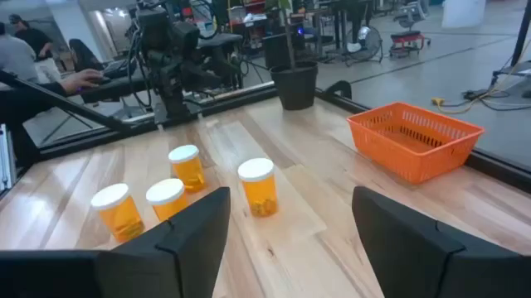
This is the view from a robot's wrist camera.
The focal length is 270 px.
<question>Does the white cap at pixel column 255, row 170 stretch wider than 0.08 m? Return a boolean.</question>
<answer>False</answer>
<question>Along the viewing direction, how far away is the white cap at pixel column 255, row 170? In m, please.</question>
<answer>0.333 m</answer>
